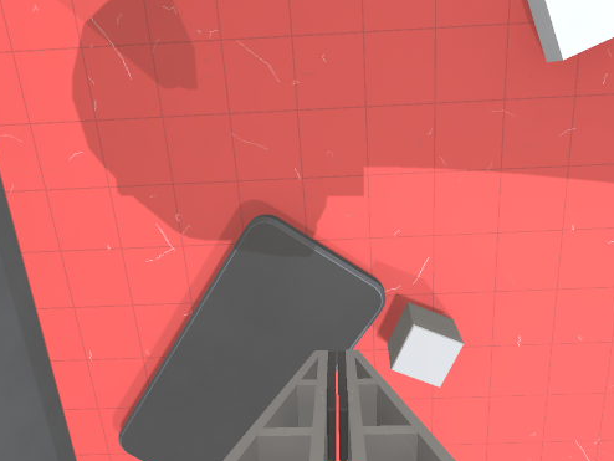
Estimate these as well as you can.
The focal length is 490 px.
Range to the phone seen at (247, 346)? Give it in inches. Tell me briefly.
8.7 inches or so.
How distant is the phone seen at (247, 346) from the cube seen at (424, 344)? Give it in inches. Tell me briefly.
~3.1 inches
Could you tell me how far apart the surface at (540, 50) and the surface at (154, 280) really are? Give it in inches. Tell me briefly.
Just about 7.4 inches.
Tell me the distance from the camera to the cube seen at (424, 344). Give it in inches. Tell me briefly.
About 7.8 inches from the camera.
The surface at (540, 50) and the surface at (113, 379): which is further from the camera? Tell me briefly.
It would be the surface at (113, 379).
